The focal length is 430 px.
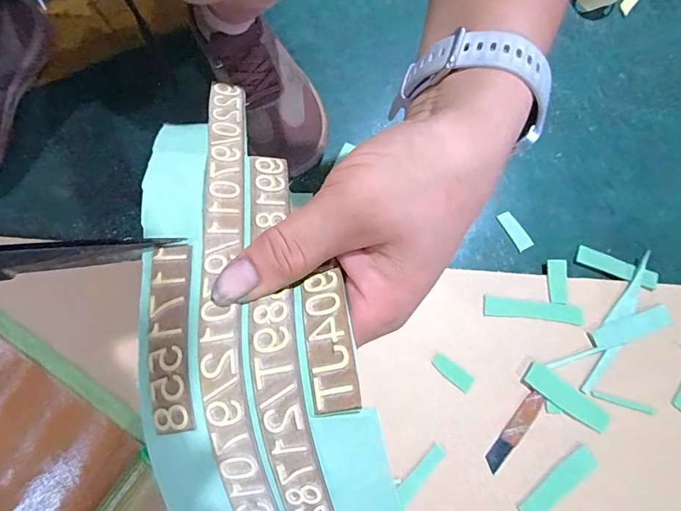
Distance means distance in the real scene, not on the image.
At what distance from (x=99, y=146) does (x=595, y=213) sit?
588mm

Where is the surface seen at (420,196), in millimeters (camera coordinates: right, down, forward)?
(27, -20, 145)

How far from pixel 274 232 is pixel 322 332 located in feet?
0.124

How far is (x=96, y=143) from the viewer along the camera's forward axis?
0.509 metres

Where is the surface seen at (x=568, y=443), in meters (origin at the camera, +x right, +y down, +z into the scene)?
(0.232, 0.192, 0.450)

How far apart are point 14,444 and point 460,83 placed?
0.532 meters

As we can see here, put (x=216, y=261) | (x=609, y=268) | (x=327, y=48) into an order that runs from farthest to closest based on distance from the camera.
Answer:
(x=327, y=48) > (x=609, y=268) > (x=216, y=261)

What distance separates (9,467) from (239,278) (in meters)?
0.458

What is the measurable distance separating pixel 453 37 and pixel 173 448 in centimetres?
19.4

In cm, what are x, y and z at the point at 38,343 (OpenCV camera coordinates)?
(-31.8, 9.2, 44.5)

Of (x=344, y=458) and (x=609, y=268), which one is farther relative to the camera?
(x=609, y=268)

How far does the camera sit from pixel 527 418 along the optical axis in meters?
0.455

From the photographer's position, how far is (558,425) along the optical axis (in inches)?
17.83

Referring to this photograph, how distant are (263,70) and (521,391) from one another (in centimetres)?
43.8

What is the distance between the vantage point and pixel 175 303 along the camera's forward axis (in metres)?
0.157

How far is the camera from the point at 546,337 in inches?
18.62

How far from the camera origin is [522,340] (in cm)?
47.7

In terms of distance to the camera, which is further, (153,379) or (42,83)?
(42,83)

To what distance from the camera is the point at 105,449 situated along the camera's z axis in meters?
0.429

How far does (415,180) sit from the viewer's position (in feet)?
0.477

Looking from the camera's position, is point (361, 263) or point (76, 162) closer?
point (361, 263)

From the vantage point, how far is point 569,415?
454mm

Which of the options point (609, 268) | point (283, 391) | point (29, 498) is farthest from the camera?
point (609, 268)
